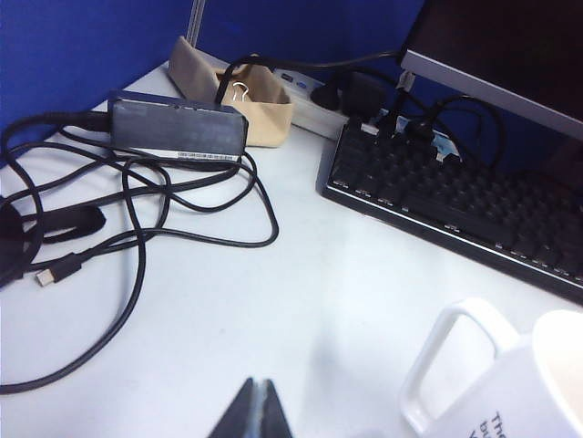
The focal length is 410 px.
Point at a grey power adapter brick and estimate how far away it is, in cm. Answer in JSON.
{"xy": [178, 128], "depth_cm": 34.6}
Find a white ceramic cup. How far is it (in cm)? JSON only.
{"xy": [510, 384], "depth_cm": 15.0}
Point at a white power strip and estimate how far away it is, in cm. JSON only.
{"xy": [312, 111], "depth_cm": 50.1}
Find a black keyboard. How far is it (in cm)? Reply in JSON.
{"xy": [455, 205], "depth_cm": 42.2}
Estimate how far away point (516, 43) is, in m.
0.361
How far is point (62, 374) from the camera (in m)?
0.202
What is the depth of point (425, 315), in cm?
33.2
